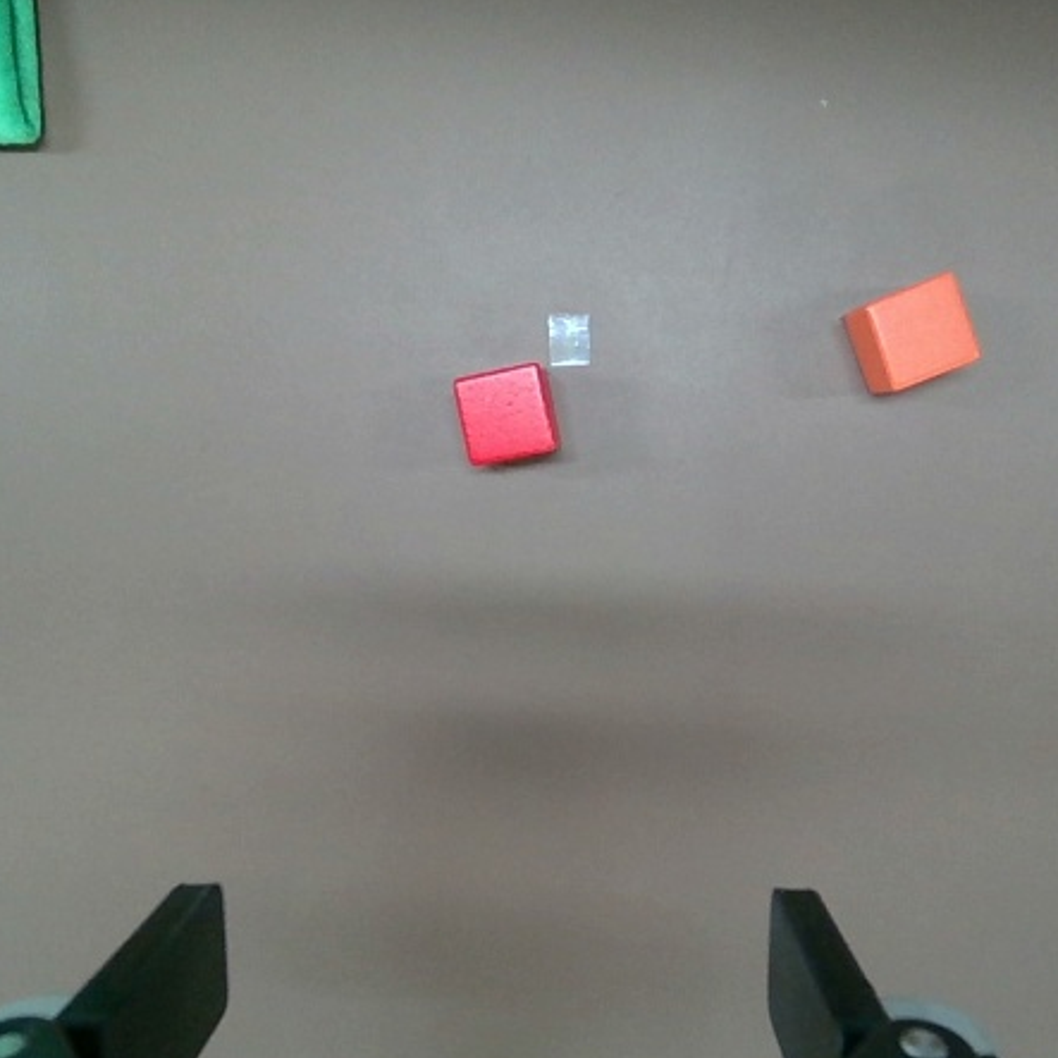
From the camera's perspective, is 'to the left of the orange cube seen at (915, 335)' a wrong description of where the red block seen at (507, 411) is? no
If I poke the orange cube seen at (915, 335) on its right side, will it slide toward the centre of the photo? yes
